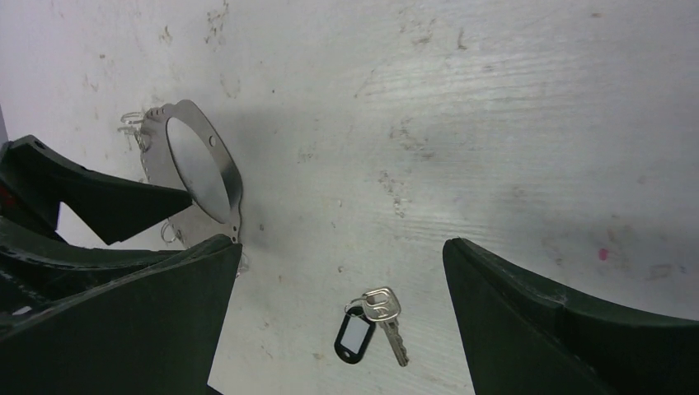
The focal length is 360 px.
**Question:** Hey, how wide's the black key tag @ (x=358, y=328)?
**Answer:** 2.2 cm.

